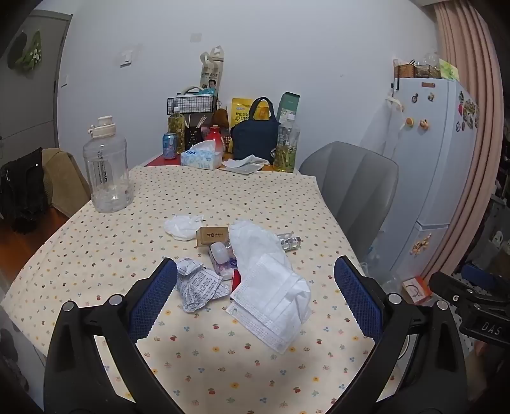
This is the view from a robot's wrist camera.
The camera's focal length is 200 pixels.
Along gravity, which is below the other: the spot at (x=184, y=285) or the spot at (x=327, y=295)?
the spot at (x=327, y=295)
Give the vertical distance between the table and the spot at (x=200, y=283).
1.2 inches
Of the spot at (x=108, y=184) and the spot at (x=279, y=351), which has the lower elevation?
the spot at (x=279, y=351)
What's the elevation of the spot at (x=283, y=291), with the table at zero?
1.9 inches
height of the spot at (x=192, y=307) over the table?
0.6 inches
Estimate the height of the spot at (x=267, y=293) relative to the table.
1.6 inches
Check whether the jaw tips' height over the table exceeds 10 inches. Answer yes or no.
no
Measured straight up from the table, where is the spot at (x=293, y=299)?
1.6 inches
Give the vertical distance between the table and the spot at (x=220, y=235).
1.7 inches
